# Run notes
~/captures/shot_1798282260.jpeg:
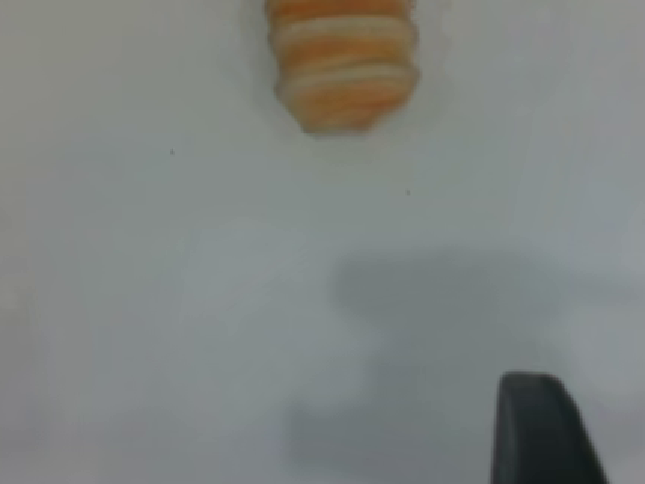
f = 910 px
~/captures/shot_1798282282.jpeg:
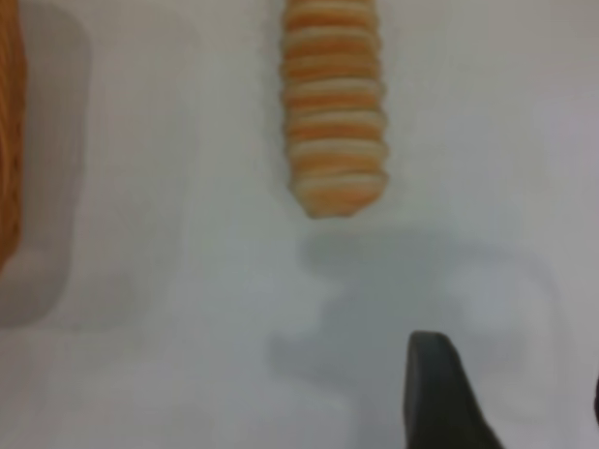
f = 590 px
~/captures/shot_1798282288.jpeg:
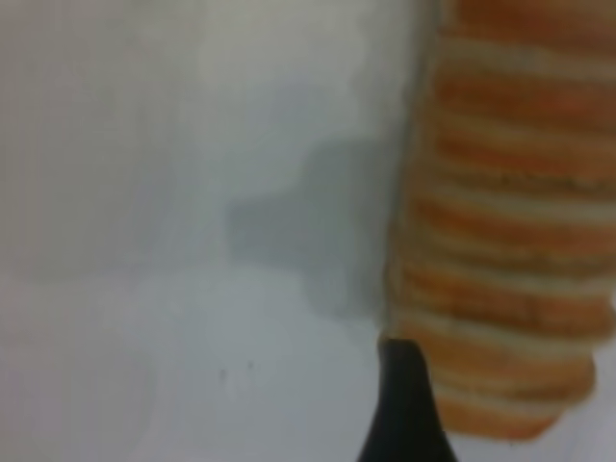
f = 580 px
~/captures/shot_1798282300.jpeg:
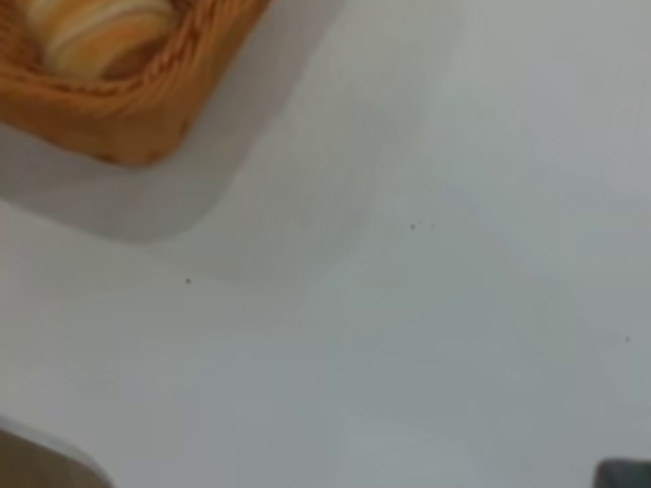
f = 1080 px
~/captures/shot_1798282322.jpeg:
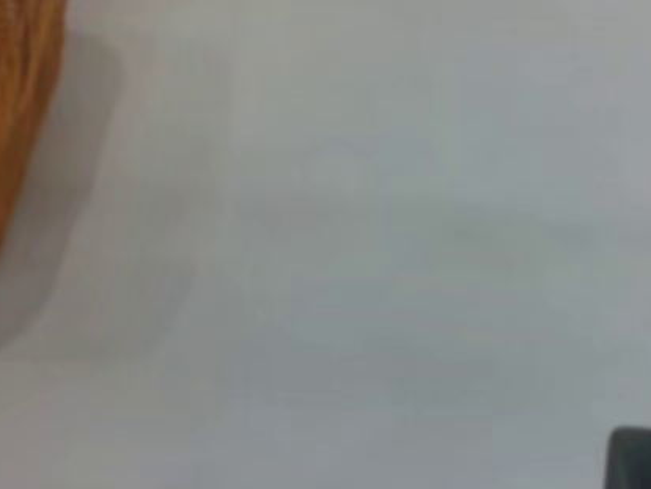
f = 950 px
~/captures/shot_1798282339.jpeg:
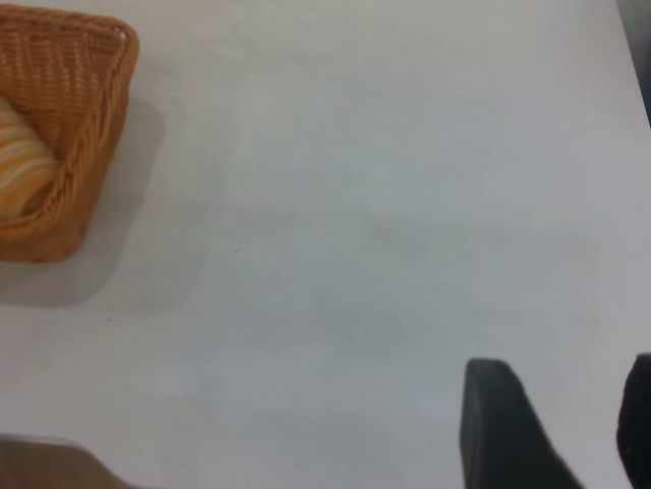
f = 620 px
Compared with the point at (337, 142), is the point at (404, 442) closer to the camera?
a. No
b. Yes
b.
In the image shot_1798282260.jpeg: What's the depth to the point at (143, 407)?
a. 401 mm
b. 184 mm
a.
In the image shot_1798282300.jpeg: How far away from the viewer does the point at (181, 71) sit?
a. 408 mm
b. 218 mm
a.
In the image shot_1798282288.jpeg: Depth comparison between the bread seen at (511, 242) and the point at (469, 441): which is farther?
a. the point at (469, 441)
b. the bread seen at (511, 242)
a.
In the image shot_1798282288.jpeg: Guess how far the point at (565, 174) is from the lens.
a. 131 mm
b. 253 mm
a.
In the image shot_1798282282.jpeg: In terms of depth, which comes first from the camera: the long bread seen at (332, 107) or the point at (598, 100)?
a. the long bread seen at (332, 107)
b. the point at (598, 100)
a.
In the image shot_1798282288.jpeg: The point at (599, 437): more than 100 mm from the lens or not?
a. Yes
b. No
a.
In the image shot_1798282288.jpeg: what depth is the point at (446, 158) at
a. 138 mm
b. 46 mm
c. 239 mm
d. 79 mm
a.
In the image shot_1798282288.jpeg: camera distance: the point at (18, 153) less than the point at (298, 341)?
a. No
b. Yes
b.
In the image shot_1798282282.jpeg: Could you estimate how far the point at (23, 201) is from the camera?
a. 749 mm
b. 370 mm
b.
